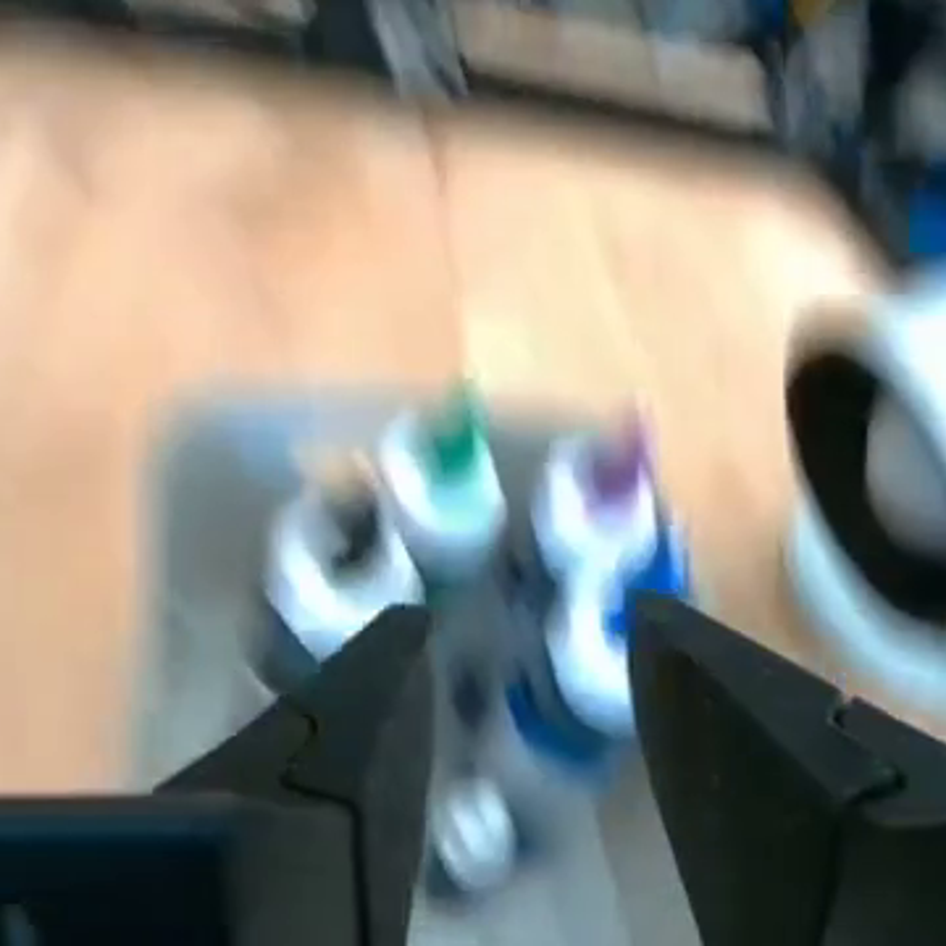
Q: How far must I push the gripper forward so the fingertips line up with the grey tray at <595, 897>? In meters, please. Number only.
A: 0.084
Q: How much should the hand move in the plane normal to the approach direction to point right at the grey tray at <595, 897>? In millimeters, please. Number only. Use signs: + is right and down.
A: 30, 137
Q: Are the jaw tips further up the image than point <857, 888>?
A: yes
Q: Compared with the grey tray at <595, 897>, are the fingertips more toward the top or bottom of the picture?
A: top
